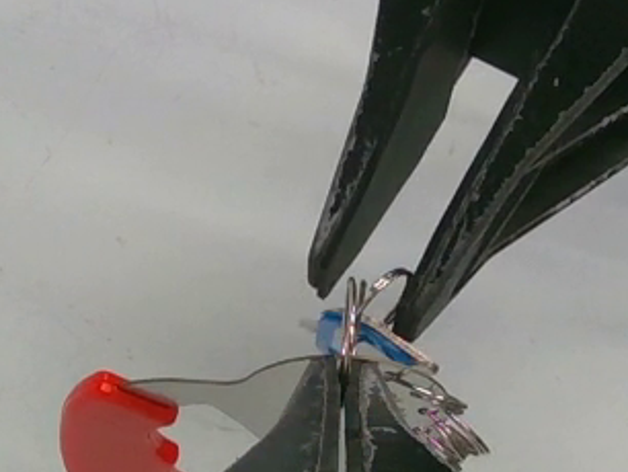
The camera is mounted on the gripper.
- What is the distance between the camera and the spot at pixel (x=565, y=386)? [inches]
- 16.8 inches
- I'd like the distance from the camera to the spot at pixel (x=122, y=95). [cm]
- 53.7 centimeters
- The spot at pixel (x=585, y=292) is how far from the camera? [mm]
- 465 millimeters
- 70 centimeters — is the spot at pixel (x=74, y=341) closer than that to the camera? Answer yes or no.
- Yes
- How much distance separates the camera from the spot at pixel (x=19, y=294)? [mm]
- 442 millimeters
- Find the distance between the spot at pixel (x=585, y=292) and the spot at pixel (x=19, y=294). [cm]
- 32.1 centimeters
